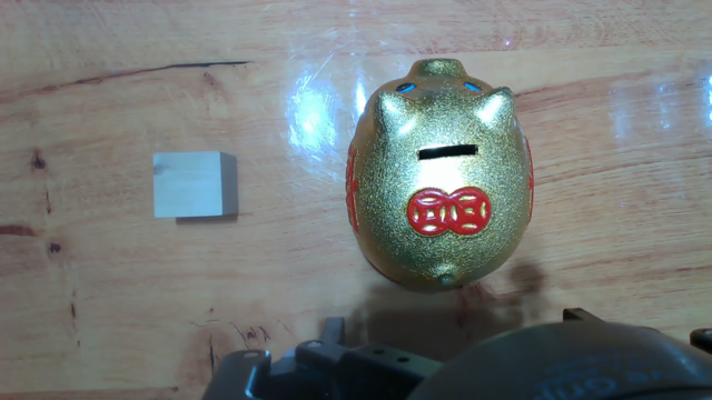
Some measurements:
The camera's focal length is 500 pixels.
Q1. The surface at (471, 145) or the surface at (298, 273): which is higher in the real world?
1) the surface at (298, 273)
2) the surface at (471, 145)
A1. 2

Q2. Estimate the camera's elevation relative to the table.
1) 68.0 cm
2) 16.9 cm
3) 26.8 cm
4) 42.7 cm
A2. 4

